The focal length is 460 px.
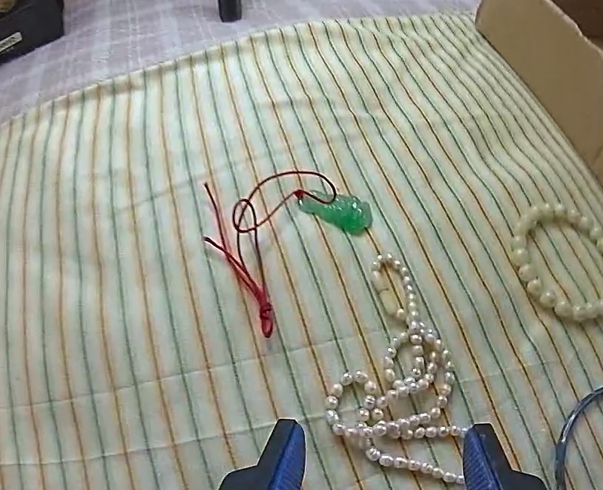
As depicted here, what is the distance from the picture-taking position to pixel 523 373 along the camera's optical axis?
0.152 meters

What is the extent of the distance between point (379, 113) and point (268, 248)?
3.92 inches

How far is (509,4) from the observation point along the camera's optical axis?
0.789 feet

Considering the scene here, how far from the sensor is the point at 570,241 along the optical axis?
187 mm

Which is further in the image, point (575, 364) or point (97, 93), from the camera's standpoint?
point (97, 93)

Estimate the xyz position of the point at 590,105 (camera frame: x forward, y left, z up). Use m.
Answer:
(0.198, -0.146, 0.080)

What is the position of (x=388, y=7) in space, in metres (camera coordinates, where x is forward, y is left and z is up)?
(0.305, -0.056, 0.180)

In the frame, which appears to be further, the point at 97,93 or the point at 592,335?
the point at 97,93

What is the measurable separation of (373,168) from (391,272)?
55mm

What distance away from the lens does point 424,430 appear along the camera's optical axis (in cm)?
14.0

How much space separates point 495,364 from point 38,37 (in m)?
0.368

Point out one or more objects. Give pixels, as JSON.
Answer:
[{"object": "tangled pearl necklace", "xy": [391, 403]}]

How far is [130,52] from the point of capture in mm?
265

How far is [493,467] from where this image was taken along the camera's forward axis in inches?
3.24

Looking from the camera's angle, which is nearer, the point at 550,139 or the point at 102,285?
the point at 102,285

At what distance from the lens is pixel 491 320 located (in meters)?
0.164

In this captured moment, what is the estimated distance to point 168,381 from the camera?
0.150 m

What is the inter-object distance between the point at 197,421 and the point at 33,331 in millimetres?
80
